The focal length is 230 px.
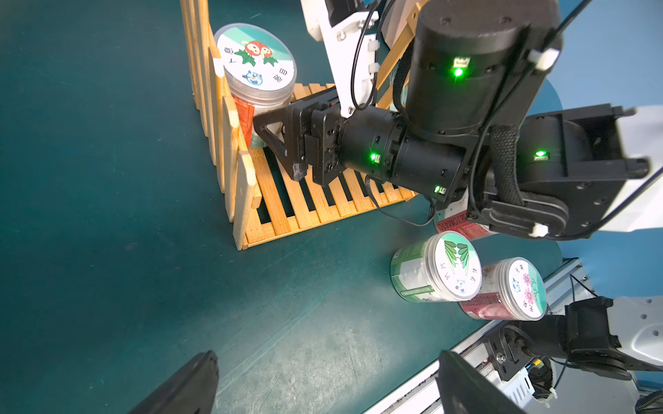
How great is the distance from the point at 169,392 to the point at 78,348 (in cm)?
23.0

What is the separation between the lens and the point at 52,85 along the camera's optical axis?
24.9 cm

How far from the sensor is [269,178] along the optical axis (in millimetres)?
293

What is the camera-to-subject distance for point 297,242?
12.04 inches

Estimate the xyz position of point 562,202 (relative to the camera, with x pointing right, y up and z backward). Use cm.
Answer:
(15.8, 1.4, -15.5)

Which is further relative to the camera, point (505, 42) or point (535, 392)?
point (535, 392)

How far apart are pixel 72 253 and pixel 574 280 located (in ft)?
2.827

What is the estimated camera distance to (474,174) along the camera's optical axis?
0.178m

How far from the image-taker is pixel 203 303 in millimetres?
249

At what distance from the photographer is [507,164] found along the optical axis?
0.503 feet

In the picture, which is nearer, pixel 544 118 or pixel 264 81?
pixel 544 118

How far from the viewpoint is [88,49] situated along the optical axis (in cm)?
27.1

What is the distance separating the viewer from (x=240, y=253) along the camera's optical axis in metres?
0.276

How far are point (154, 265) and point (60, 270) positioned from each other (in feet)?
0.237

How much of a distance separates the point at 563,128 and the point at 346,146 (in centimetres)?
15.7

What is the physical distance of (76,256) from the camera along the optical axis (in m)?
0.220

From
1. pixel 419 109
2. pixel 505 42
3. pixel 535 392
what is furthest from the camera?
pixel 535 392

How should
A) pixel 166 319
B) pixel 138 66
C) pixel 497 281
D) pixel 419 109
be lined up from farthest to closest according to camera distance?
pixel 497 281
pixel 138 66
pixel 166 319
pixel 419 109

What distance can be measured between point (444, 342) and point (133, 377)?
1.265 ft

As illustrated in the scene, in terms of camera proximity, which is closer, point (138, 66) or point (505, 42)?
point (505, 42)

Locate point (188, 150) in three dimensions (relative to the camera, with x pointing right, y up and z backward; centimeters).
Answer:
(-16.9, 8.4, -28.4)

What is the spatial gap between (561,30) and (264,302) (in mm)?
299

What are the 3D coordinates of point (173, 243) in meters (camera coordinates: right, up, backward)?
(-0.167, -0.019, -0.252)
